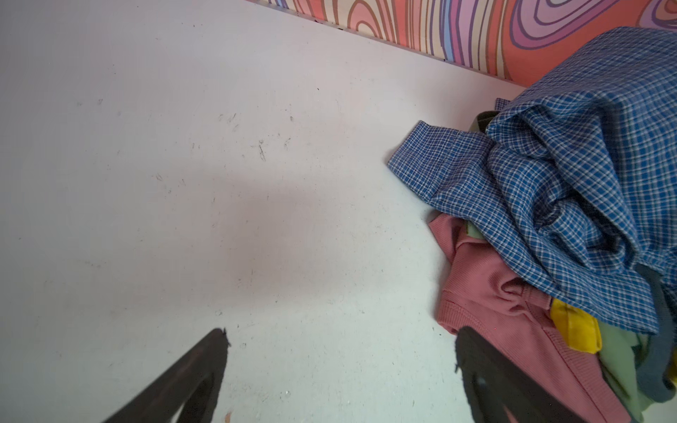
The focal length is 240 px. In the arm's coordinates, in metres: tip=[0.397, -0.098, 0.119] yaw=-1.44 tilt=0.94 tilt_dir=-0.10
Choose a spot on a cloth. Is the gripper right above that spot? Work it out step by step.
Cloth: at (490, 301)
Where the gripper would land: (295, 337)
Offset right in the picture ≈ 0.174 m
Offset up in the picture ≈ 0.025 m
Picture right, in the arm's axes = (cos(yaw), sin(yaw)) = (cos(-1.44), sin(-1.44)) = (0.130, -0.991)
Picture up, in the arm's axes = (-sin(yaw), cos(yaw)) = (0.991, 0.130)
Move = offset right × picture right + offset up × picture up = 0.174 × (0.130, -0.991) + 0.025 × (0.991, 0.130) = (0.047, -0.169) m
Target = tip + move = (0.397, -0.098) + (0.047, -0.169) = (0.444, -0.267) m
Distance to move = √(0.047² + (-0.169)²) = 0.175 m
Lined up (within 0.02 m)? 0.175 ≥ 0.02, so no
